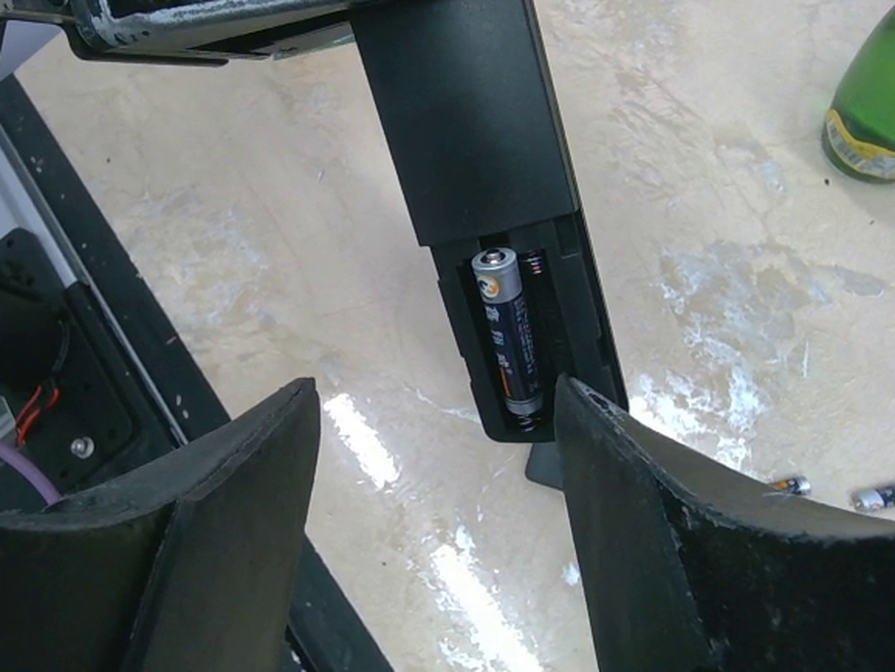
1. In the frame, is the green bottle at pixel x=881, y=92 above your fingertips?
Yes.
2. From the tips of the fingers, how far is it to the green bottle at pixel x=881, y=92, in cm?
27.3
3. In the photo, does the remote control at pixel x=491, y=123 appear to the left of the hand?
No.
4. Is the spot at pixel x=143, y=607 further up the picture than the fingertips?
No.
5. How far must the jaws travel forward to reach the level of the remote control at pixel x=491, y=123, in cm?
3.0
